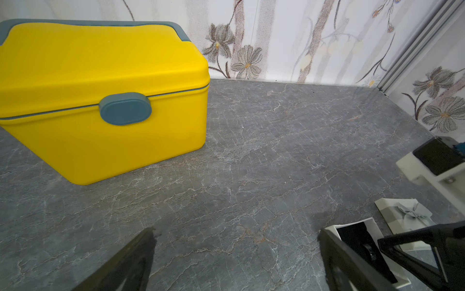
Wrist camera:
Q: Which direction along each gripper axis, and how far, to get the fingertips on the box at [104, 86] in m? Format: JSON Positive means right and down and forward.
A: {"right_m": -0.130, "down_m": -0.063, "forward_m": 0.104}
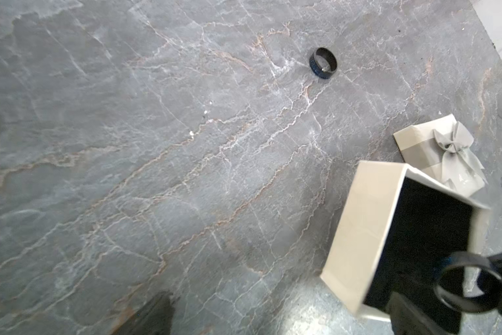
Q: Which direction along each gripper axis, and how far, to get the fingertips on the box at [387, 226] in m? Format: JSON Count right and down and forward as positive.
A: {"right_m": 0.049, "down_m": -0.026, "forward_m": 0.016}
